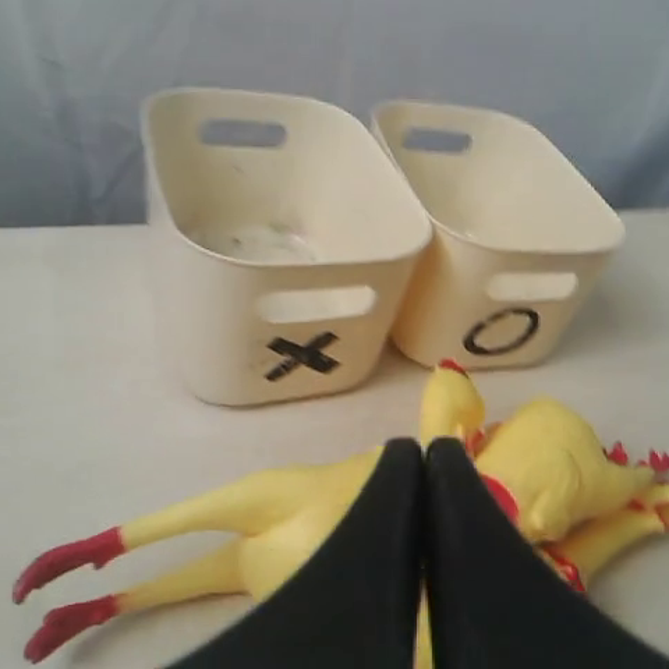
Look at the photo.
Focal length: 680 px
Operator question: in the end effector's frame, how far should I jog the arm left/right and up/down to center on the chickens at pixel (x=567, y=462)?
right: 8.2 cm, down: 14.7 cm

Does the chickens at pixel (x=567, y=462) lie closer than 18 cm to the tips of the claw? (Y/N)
N

